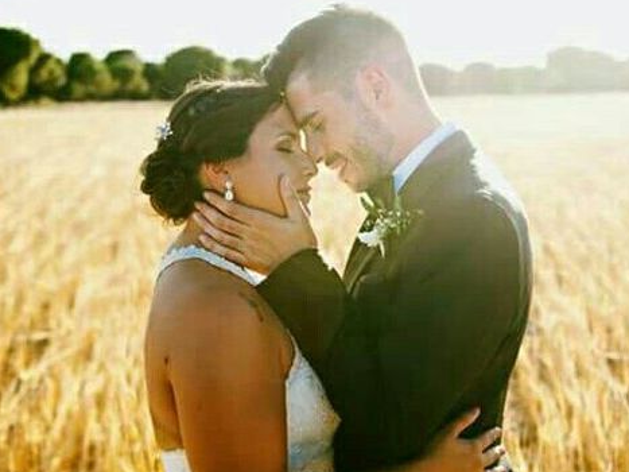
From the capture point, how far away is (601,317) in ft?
20.1

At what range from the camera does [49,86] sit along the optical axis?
70.4m

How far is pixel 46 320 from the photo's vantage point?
21.5 feet

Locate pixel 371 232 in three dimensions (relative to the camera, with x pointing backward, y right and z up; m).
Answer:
(-2.53, 0.14, 0.01)

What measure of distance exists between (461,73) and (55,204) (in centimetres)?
3516

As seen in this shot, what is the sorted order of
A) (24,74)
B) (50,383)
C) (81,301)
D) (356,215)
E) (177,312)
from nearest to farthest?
(177,312), (50,383), (81,301), (356,215), (24,74)

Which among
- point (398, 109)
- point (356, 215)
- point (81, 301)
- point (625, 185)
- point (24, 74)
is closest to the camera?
point (398, 109)

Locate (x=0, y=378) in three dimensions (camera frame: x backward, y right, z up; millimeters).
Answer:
(-5140, -1591, -720)

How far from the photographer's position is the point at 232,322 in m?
2.10

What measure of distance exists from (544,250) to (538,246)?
0.68 ft

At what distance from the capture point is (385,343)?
7.16ft

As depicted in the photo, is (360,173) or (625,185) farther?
(625,185)

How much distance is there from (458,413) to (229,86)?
926mm

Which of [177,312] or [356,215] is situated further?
[356,215]

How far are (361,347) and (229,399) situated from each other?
1.08 feet

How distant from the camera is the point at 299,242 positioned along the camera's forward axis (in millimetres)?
2317

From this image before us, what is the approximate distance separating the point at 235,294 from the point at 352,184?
700 millimetres

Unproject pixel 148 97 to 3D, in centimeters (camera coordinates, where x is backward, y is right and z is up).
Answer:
(-7306, -1185, 987)

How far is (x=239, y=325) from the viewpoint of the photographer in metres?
2.11

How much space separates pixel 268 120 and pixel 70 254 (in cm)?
632

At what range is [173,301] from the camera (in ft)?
7.11

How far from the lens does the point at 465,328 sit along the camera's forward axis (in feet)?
7.17

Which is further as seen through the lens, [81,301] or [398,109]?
[81,301]
